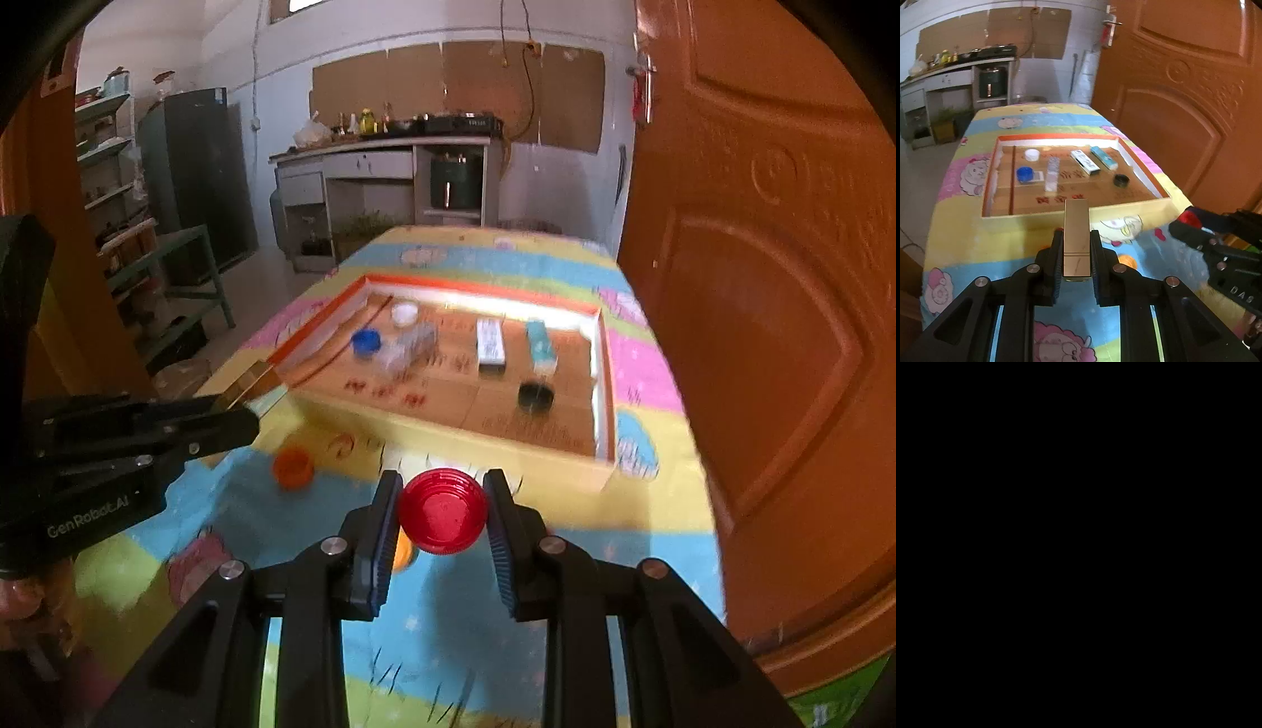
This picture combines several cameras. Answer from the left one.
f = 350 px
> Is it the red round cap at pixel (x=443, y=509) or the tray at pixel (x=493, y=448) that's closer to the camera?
red round cap
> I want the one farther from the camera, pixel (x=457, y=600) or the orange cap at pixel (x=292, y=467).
orange cap at pixel (x=292, y=467)
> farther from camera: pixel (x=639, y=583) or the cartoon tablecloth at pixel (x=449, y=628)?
cartoon tablecloth at pixel (x=449, y=628)
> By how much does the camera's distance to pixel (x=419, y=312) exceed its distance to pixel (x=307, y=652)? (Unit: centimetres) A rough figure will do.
36
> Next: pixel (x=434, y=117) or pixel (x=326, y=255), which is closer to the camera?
pixel (x=434, y=117)
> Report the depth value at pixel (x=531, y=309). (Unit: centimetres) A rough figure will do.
39
